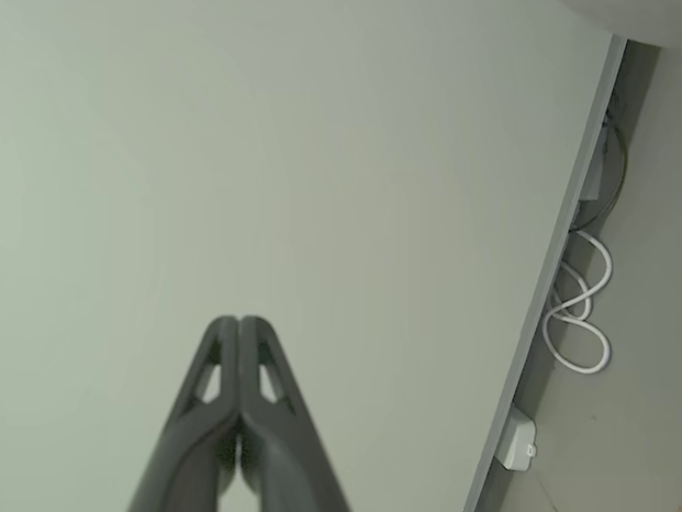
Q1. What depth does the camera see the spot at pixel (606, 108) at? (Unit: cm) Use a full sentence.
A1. The spot at pixel (606, 108) is at a depth of 81.8 cm.

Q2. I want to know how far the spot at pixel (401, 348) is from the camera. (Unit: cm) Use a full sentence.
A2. From where the picture was taken, the spot at pixel (401, 348) is about 85.8 cm away.

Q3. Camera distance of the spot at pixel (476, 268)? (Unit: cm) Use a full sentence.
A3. The spot at pixel (476, 268) lies at roughly 82.6 cm from the camera.

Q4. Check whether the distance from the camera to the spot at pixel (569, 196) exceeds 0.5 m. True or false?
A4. true

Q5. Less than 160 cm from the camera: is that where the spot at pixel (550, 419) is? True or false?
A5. true

